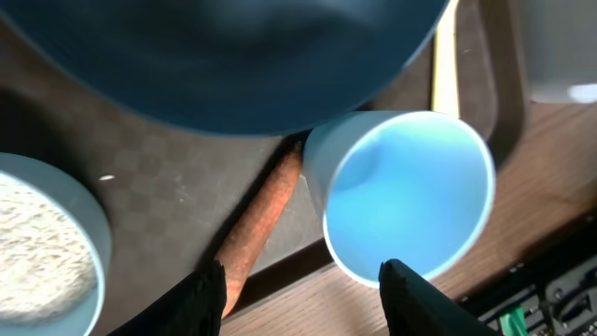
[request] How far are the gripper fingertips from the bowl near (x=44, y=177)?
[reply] 132 mm
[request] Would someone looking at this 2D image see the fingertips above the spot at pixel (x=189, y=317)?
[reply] yes
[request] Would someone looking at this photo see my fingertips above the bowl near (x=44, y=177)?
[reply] no
